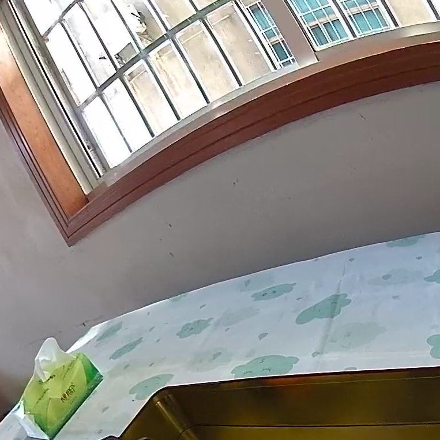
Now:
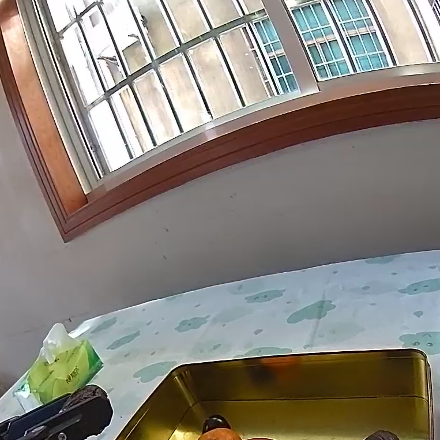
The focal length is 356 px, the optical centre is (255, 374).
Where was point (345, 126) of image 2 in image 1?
[349, 95]
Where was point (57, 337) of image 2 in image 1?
[51, 353]
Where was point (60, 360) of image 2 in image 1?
[56, 376]
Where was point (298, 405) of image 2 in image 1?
[301, 435]
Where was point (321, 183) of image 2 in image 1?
[330, 160]
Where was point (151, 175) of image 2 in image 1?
[149, 166]
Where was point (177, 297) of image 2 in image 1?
[183, 297]
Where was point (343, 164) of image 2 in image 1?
[353, 137]
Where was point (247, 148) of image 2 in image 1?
[244, 129]
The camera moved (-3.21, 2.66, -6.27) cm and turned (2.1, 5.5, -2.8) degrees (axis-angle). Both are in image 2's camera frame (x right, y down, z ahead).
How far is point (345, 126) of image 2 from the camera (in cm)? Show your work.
Same point in image 1: (349, 95)
Lens distortion: too large to triangulate
Estimated depth ≈ 50.2 cm
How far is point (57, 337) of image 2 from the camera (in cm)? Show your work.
Same point in image 1: (51, 353)
Lens distortion: too large to triangulate
Estimated depth ≈ 48.2 cm
